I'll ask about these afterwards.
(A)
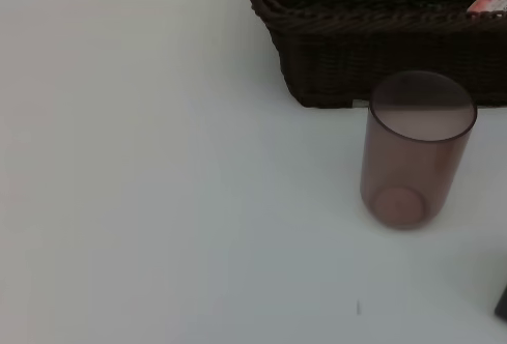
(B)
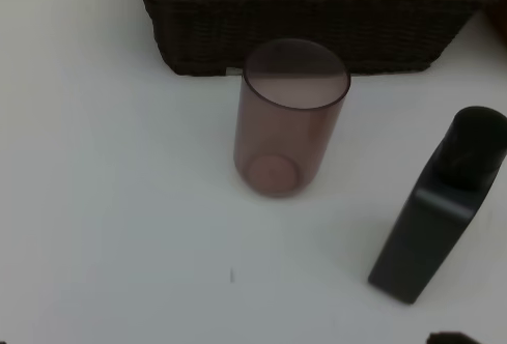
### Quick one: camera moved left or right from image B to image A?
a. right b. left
b

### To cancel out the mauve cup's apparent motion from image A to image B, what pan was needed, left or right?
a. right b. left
b

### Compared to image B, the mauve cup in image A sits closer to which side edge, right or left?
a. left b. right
b

